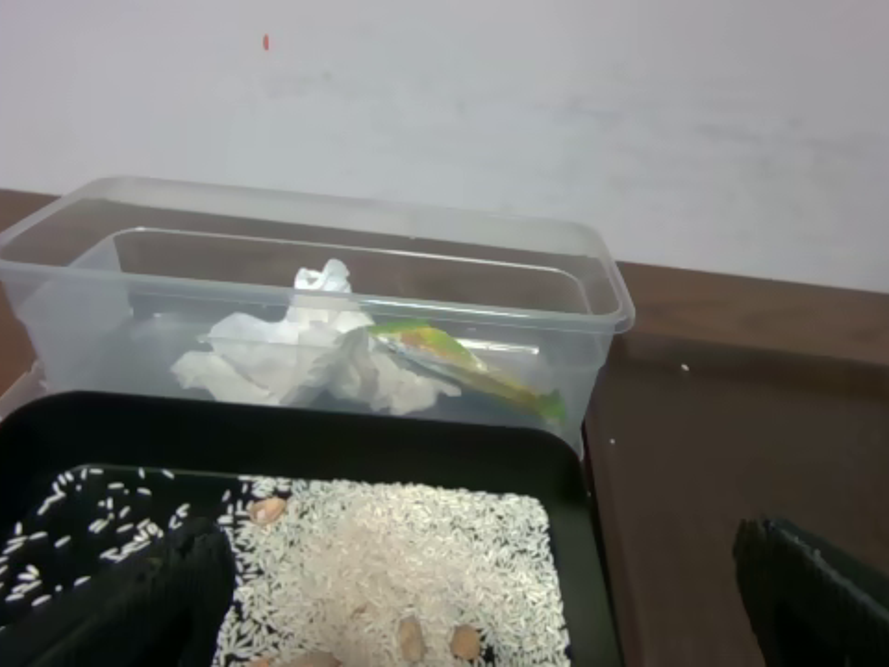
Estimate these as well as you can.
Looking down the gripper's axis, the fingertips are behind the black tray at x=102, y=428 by 0.176 m.
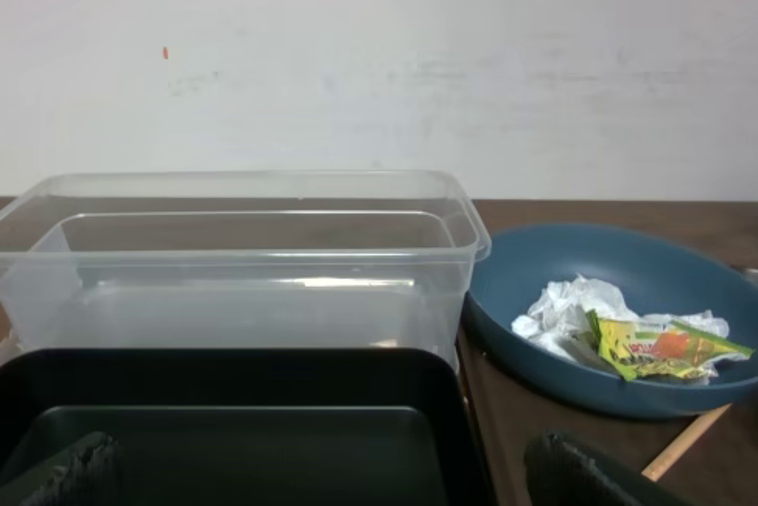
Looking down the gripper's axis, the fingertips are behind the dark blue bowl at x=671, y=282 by 0.283 m.
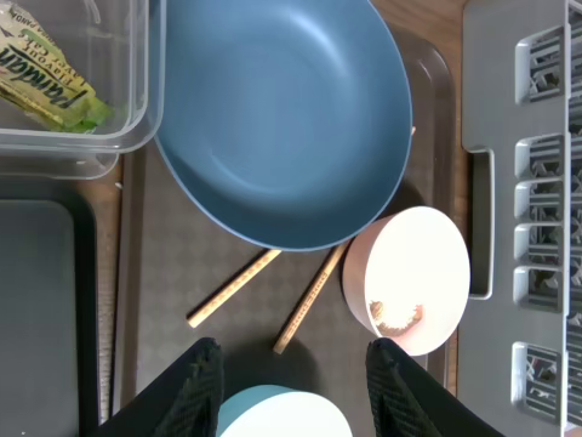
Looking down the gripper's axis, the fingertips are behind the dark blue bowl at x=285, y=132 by 0.235 m.
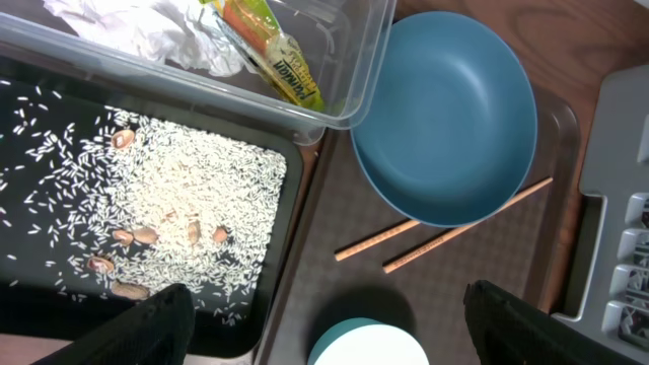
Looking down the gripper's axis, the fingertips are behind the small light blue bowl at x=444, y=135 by 0.274 m.
